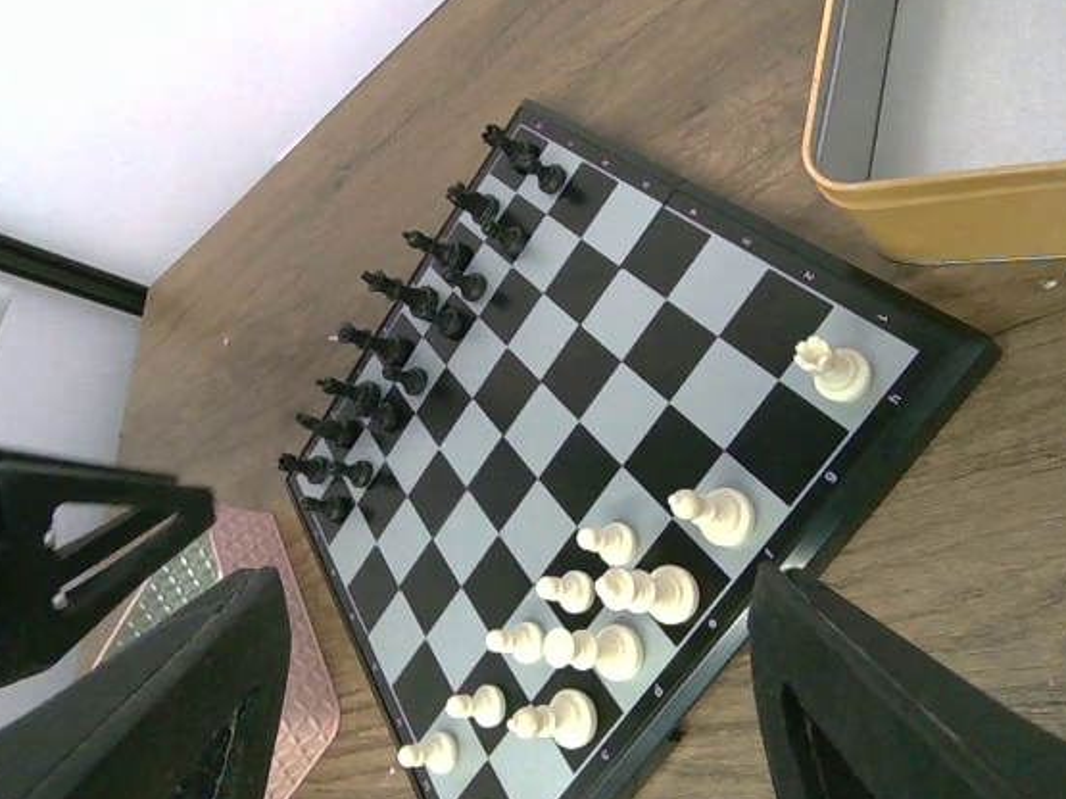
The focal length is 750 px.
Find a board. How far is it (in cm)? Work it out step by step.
Position in the image: (621, 373)
Endpoints: (384, 709), (766, 223)
Span in the image = √((766 − 384)² + (709 − 223)²) = 618 px
Real span ≈ 27.6 cm
Depth = focal length × real span / span in the image = 750 × 27.6 / 618 = 33.5 cm
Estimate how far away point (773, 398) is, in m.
0.263
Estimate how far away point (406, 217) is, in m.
0.508
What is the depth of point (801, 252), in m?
0.274
